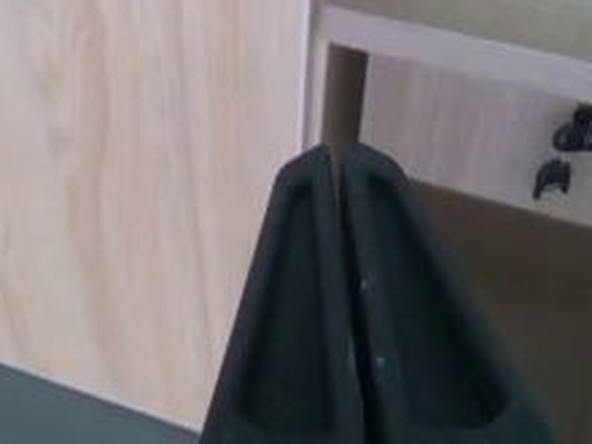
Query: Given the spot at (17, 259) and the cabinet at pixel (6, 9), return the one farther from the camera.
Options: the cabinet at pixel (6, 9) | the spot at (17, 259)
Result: the spot at (17, 259)
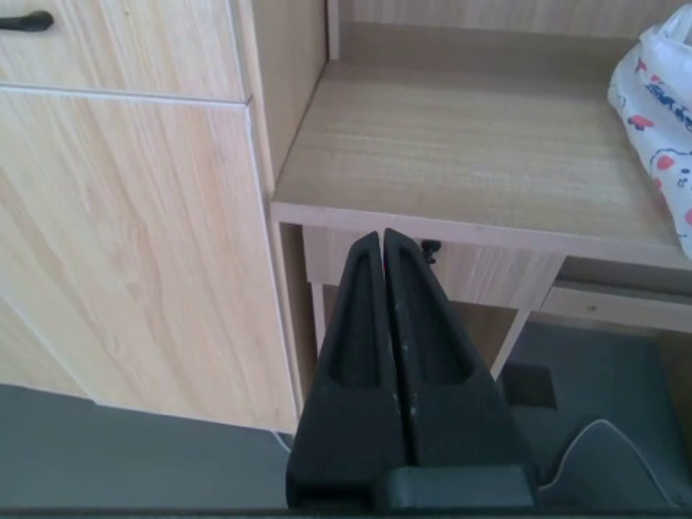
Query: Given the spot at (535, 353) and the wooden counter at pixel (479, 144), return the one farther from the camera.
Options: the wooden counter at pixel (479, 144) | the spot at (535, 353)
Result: the spot at (535, 353)
